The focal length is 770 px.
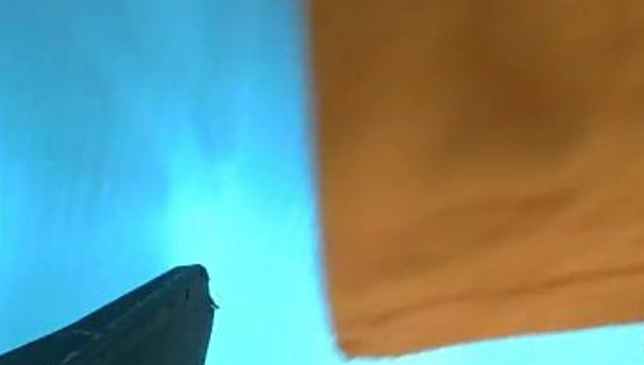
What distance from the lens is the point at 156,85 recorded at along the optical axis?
0.15 m

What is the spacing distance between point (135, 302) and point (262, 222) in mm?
48

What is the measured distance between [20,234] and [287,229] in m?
0.06

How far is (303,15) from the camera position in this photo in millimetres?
141

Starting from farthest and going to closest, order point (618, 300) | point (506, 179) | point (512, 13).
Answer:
point (618, 300), point (506, 179), point (512, 13)

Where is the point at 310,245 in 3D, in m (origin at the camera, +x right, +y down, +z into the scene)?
(-0.002, 0.015, 0.178)

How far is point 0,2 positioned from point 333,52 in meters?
0.06

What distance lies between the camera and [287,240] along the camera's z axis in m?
0.18

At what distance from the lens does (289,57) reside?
0.15 m

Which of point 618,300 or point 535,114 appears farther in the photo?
point 618,300

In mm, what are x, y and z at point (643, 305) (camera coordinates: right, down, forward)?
(87, 33, 196)

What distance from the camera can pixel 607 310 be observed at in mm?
197

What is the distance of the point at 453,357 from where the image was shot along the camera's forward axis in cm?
20.8

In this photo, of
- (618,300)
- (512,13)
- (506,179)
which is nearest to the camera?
(512,13)

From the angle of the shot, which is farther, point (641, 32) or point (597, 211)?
point (597, 211)

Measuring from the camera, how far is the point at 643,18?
0.14 m

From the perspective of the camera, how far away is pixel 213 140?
159mm

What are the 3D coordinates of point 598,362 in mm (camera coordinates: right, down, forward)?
(81, 52, 213)

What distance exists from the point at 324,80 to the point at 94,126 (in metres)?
0.05

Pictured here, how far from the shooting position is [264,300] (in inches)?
7.46

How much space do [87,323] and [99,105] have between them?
0.05m

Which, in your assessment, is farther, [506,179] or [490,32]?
[506,179]

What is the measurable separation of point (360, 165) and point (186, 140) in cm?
3.6
